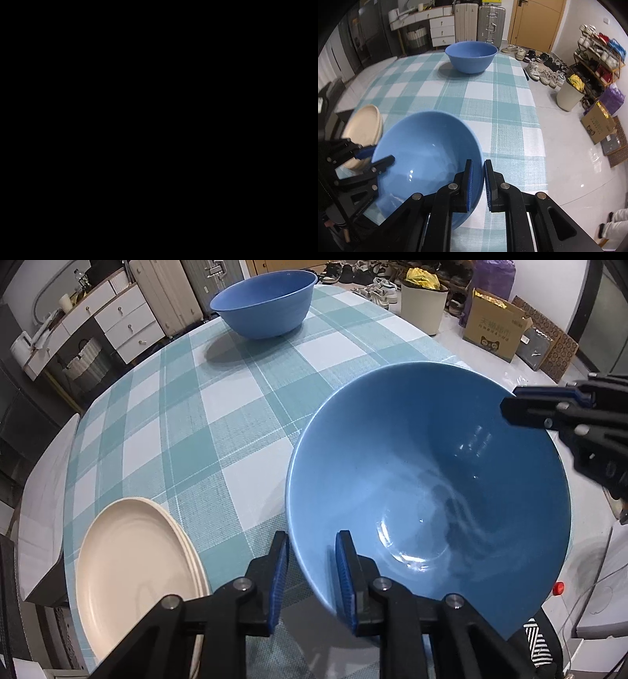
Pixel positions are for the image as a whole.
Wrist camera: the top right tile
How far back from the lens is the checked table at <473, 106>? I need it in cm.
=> I'd say 28.7 centimetres.
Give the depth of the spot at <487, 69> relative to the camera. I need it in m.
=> The spot at <487, 69> sits about 0.379 metres away.
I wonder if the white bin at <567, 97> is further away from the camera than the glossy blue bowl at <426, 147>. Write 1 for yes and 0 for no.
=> 1
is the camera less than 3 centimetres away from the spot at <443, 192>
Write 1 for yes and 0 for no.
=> 0
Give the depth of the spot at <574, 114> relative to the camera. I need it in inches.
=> About 35.6 inches.
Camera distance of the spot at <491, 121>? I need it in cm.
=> It's 26.8 centimetres away.
